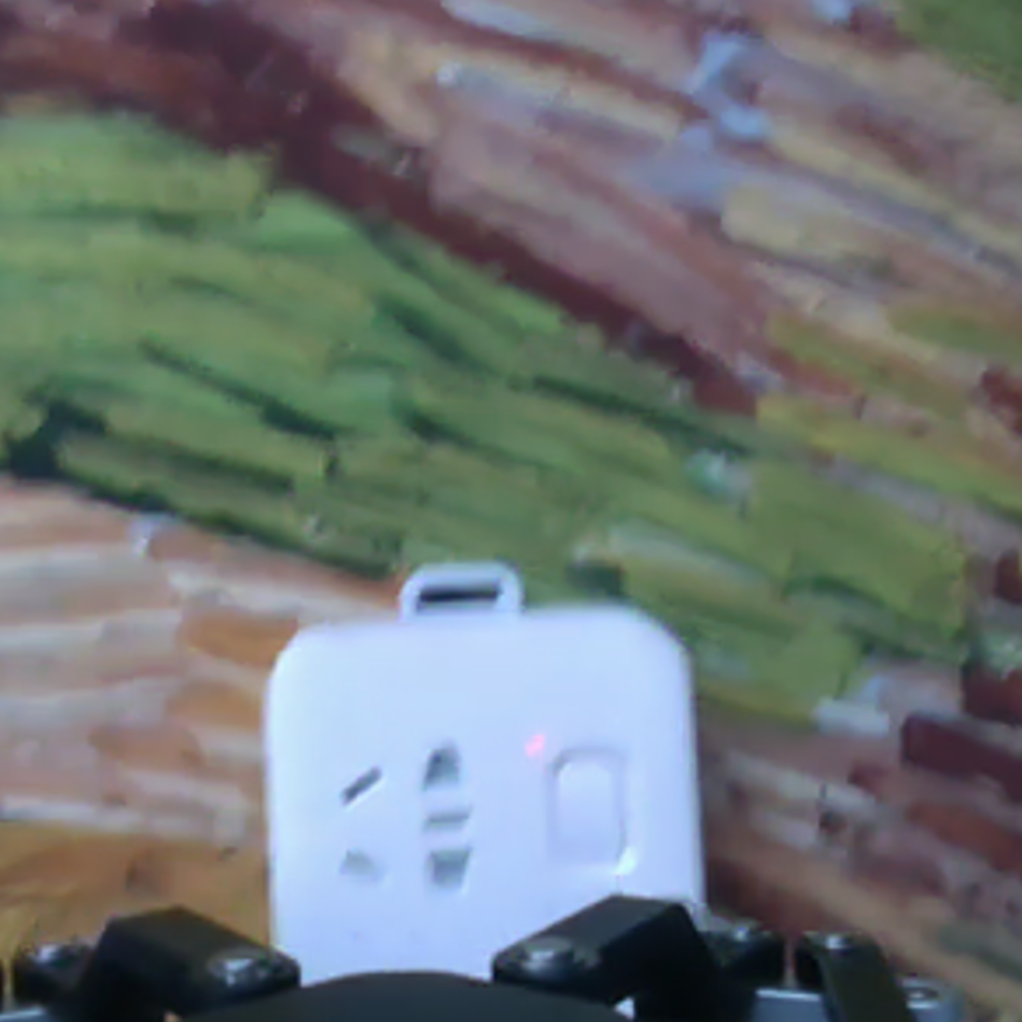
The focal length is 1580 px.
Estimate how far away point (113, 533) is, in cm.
29.5
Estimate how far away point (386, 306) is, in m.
0.298
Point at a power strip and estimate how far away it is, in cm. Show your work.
Pixel: (477, 722)
Edges: (266, 778), (693, 761)
Span in pixels = √((693 − 266)² + (778 − 761)²) = 427 px
Physical span ≈ 7.3 cm
Depth = focal length × physical span ÷ span in pixels = 1580 × 7.3 ÷ 427 = 27.0 cm
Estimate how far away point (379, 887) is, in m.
0.268
